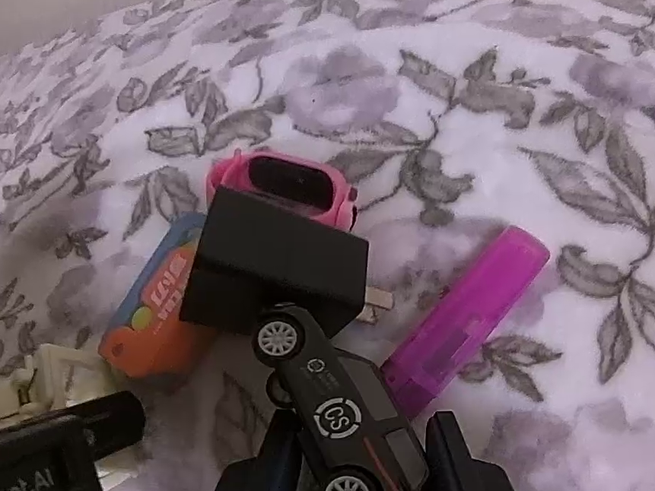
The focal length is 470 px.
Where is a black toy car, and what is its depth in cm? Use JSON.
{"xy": [350, 433], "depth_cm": 10.2}
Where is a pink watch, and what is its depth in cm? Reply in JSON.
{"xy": [285, 182], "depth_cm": 18.3}
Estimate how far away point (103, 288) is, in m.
0.20
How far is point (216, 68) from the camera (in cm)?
26.8
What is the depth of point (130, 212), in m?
0.21
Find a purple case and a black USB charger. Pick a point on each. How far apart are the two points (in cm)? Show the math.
Purple case: pixel (464, 319), depth ≈ 14.7 cm
Black USB charger: pixel (278, 270), depth ≈ 12.3 cm
Gap in the image plane ≈ 5.7 cm
Depth gap = 14.7 − 12.3 = 2.4 cm
Straight-line distance = √(gap in the image plane² + depth gap²) = √(5.7² + 2.4²) = 6.2 cm
